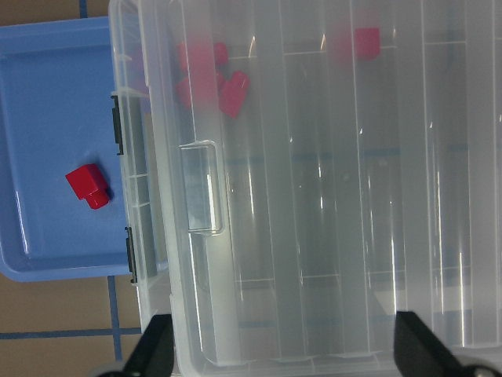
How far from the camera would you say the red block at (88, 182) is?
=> 47.1 centimeters
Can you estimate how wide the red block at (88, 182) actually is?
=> 3.9 centimeters
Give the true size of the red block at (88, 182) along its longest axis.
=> 5.7 centimeters
